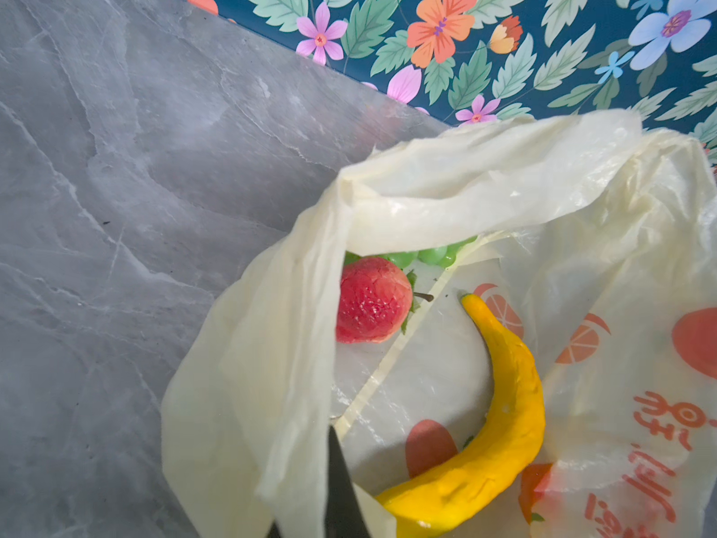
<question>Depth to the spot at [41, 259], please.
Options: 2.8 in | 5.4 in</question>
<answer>5.4 in</answer>
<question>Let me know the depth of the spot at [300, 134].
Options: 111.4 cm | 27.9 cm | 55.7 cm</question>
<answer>27.9 cm</answer>
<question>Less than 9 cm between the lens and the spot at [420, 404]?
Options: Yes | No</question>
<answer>No</answer>
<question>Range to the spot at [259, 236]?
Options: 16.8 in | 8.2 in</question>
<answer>8.2 in</answer>
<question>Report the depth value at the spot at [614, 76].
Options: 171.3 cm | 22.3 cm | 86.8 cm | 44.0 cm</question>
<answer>44.0 cm</answer>
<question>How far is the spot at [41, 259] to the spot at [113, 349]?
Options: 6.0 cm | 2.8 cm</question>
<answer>6.0 cm</answer>
